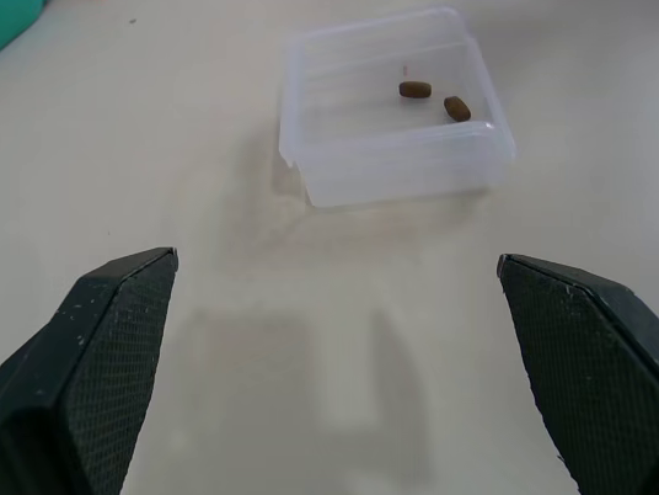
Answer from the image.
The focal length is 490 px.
I need to know if the spot at pixel <504, 189> is closer than 200 mm to the camera.
no

The spot at pixel <309, 193> — depth? Reply in plain English.
Maybe 266 mm.

Estimate the distance from the camera to the spot at pixel <351, 208>. Reply in plain English.
I'd estimate 266 mm.

Guess how far the spot at pixel <574, 368> is from the lens. Reply in plain English.
About 78 mm.

What distance is the spot at pixel <14, 44> from the camera at? Reply in plain English.
Depth: 516 mm.

